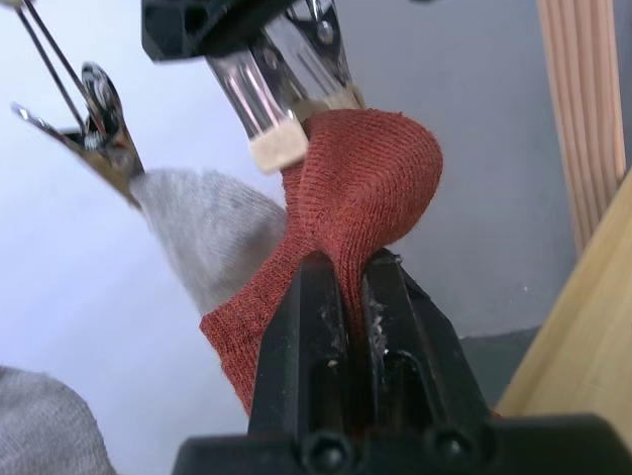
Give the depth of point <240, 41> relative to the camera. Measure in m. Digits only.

0.114

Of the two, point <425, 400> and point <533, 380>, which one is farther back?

point <533, 380>

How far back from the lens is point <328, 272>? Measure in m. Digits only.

0.083

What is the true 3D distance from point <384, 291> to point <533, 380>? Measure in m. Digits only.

0.202

